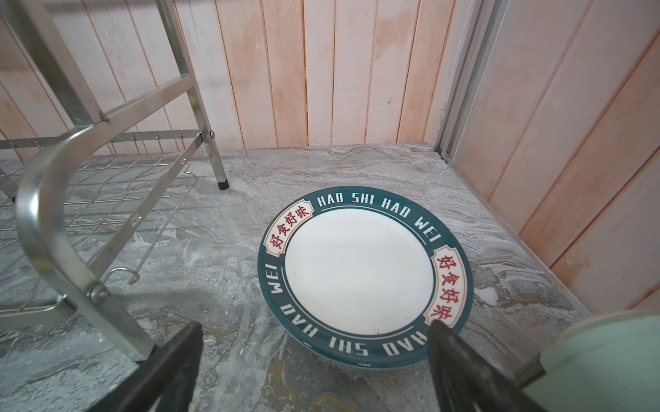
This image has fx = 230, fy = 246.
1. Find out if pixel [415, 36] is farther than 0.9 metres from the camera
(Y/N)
N
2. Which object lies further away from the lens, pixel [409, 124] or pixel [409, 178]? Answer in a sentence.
The more distant is pixel [409, 124].
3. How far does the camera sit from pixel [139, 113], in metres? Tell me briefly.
Roughly 0.182 metres.
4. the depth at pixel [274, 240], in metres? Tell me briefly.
Estimated at 0.248 metres.
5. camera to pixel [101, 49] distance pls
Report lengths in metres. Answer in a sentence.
Pixel [101, 49] sits about 0.400 metres away.
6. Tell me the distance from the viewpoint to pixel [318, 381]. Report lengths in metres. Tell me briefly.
0.168 metres.
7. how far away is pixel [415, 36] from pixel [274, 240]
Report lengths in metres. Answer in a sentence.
It comes to 0.396 metres.
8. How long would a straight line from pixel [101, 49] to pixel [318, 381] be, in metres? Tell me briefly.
Roughly 0.577 metres.
